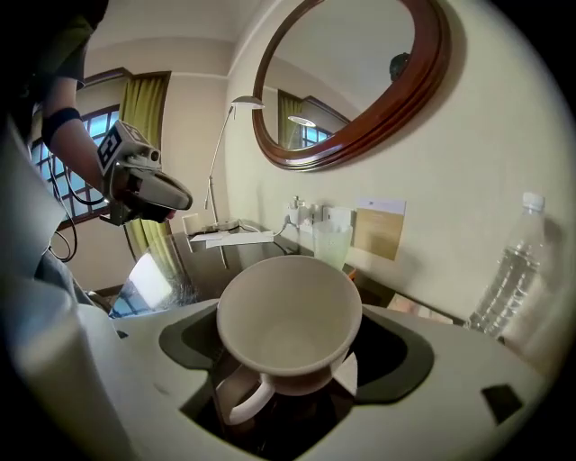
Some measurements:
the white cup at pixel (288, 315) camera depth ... 9.9 cm
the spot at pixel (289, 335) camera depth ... 9.1 cm
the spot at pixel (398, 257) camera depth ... 22.9 cm
